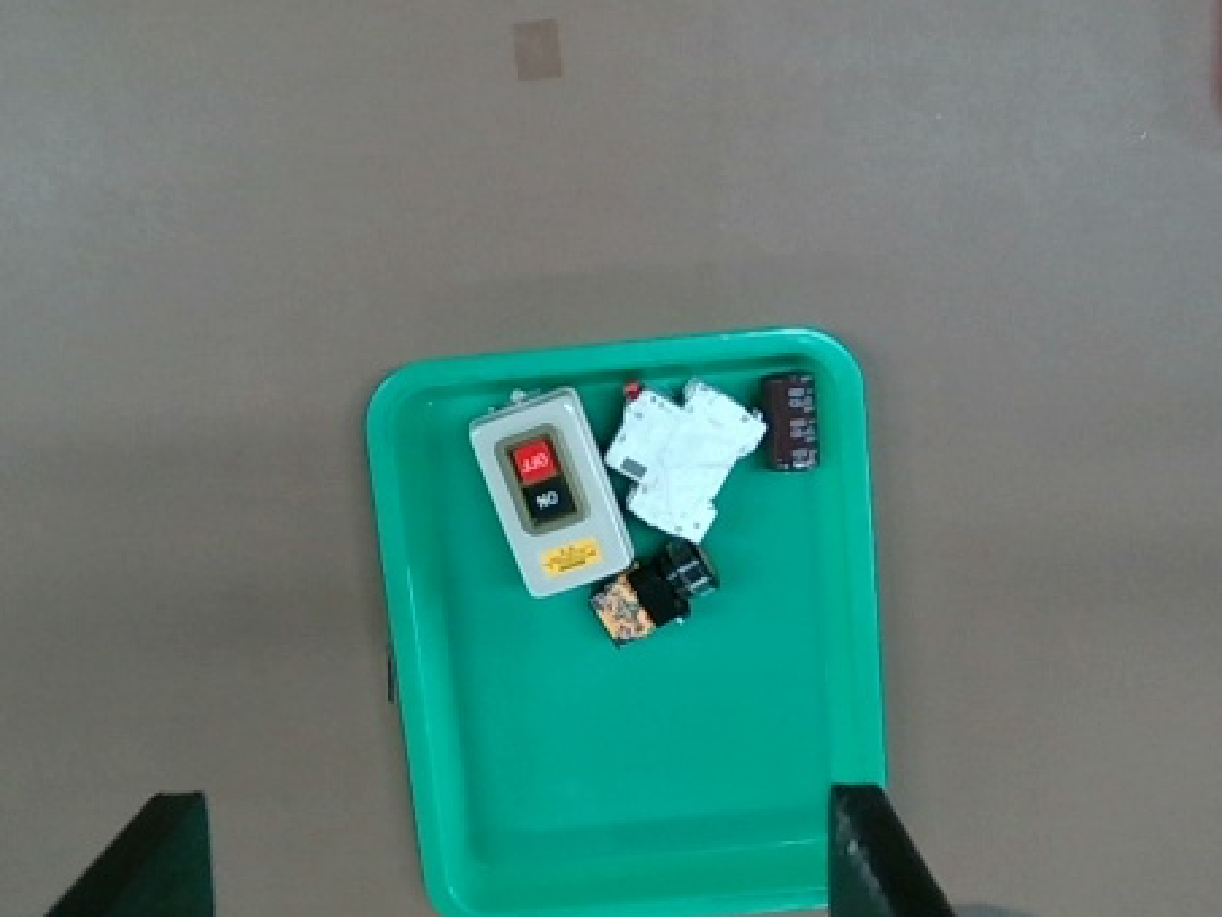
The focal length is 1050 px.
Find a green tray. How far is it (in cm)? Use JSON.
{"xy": [602, 786], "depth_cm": 61.0}
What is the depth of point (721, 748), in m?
0.606
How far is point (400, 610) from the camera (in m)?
0.567
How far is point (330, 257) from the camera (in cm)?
56.6
